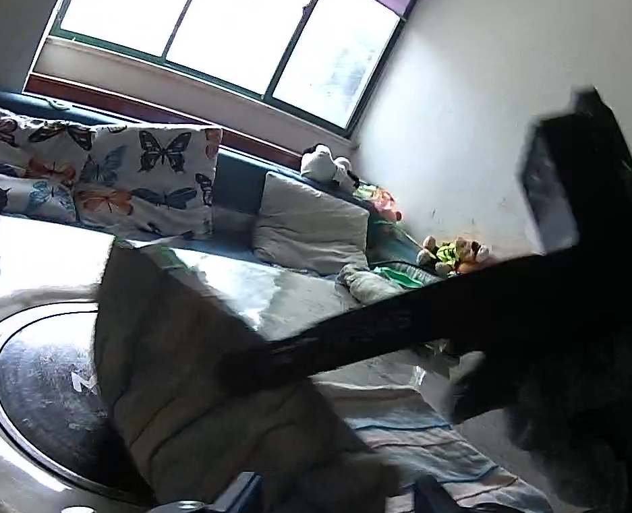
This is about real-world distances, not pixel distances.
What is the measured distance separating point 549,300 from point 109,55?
2.795 m

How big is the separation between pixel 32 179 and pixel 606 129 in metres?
1.835

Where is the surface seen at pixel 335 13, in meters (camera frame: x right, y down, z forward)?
(0.108, -1.630, 3.040)

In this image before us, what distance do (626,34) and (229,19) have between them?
215.9 cm

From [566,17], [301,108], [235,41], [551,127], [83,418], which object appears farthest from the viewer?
[301,108]

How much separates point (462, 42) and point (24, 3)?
2350 mm

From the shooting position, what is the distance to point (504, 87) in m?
2.459

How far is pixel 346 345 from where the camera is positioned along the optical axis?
162mm

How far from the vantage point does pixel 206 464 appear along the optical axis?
181mm

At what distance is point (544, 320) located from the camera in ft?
0.509

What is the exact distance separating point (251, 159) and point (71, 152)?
0.893 meters

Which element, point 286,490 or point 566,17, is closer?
point 286,490

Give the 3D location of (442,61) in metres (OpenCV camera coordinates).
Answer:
(0.752, -1.238, 2.880)

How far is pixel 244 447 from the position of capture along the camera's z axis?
0.579 feet

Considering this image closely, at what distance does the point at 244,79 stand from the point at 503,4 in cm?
161.6

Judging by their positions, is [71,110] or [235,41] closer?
[71,110]

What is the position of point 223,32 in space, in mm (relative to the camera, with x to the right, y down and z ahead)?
(-554, -1380, 2784)

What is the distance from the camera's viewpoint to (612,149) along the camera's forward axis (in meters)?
0.141

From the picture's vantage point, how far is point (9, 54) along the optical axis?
1663mm

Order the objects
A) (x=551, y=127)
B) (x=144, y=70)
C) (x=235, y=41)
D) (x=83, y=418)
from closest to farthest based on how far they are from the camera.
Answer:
(x=551, y=127) < (x=83, y=418) < (x=144, y=70) < (x=235, y=41)

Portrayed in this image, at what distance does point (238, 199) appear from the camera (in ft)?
7.407

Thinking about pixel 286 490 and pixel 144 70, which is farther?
pixel 144 70

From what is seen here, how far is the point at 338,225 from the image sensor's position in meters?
2.411
